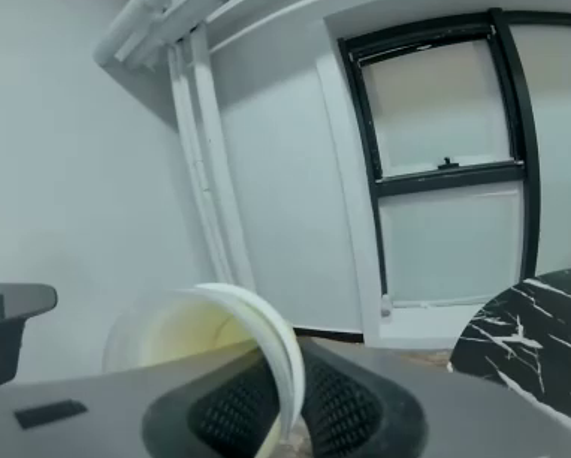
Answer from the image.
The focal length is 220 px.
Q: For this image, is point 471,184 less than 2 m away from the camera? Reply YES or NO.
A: YES
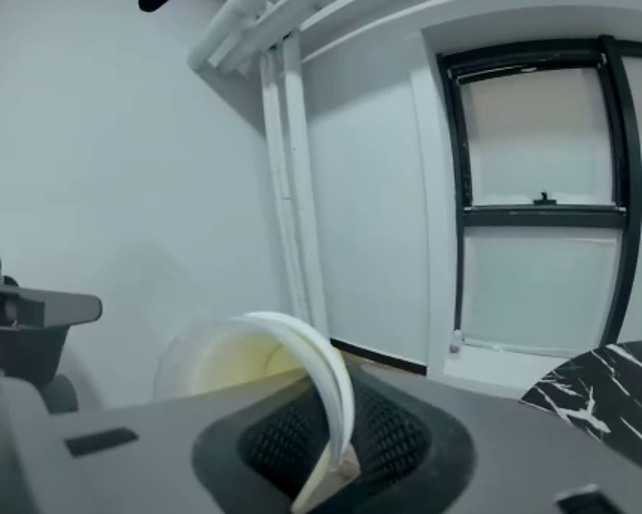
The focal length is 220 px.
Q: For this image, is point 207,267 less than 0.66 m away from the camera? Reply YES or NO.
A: NO
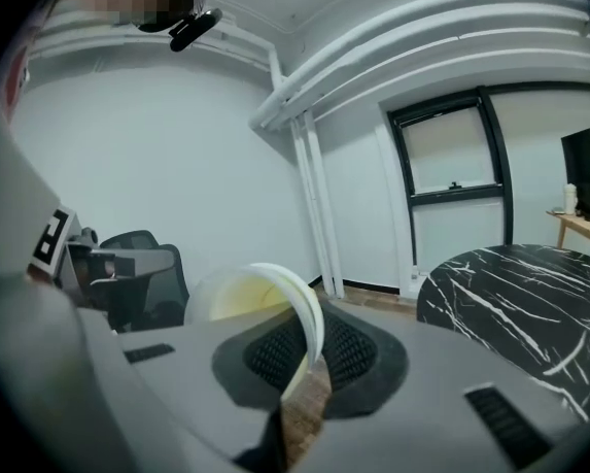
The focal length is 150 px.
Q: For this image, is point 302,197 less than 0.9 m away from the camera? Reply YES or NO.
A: NO
